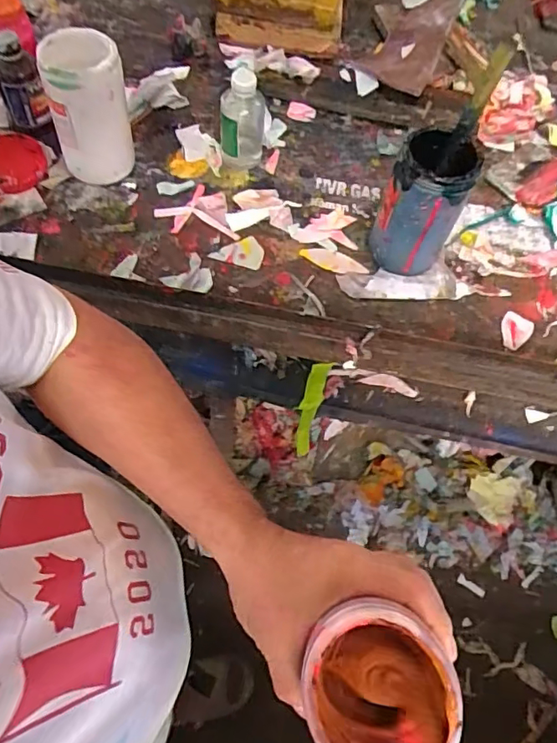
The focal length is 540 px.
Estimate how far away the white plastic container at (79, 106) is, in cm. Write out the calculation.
Edges: (69, 27), (112, 184)
Physical size ~ 21.2 cm
Apparent size = sqrt((112 - 69)**2 + (184 - 27)**2) = 163 px
Depth = focal length * physical size / apparent size = 540 * 21.2 / 163 = 70.2 cm
